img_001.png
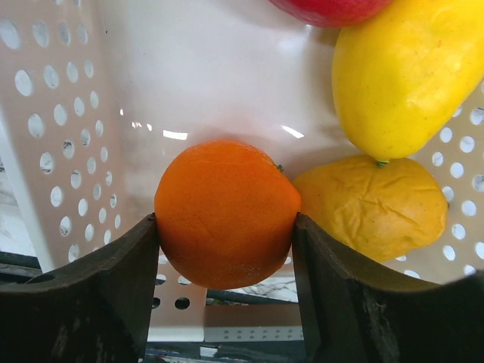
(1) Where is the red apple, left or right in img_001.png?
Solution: Right
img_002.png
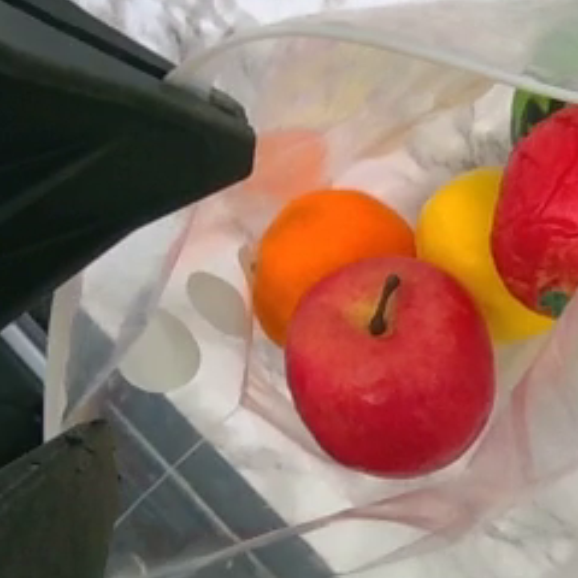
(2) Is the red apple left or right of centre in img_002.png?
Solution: Right
